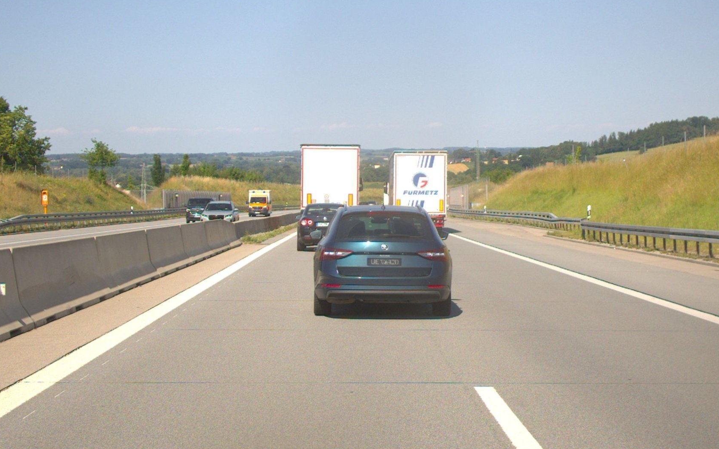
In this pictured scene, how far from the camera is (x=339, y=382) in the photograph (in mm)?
12403

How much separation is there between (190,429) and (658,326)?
372 inches

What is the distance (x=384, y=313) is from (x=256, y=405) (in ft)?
29.6

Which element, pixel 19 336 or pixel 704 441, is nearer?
pixel 704 441

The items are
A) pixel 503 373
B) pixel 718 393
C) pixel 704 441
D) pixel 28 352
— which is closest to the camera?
pixel 704 441

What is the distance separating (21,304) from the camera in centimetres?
1727

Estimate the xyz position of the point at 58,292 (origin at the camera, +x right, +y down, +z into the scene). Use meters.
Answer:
(-4.01, 0.90, 19.57)

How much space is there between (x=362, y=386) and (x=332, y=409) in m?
1.46

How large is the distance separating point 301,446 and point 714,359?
6.37m

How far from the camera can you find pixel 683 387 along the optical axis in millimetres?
12131

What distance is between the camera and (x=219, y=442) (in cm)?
924

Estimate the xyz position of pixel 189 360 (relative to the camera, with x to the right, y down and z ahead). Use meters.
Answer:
(-1.63, 1.29, 14.04)

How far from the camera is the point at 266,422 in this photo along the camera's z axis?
33.2 feet

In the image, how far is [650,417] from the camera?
10442 millimetres

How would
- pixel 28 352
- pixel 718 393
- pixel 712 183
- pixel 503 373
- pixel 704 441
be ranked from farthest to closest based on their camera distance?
pixel 712 183
pixel 28 352
pixel 503 373
pixel 718 393
pixel 704 441

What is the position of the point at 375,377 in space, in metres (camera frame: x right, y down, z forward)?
(0.14, 1.34, 12.88)

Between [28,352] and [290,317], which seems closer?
[28,352]

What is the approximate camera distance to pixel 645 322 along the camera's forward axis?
1867 cm

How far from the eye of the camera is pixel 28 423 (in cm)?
1001

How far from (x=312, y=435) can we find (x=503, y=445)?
51.3 inches

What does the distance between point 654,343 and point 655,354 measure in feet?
3.95

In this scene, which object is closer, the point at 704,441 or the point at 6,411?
the point at 704,441

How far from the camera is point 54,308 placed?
61.3 ft
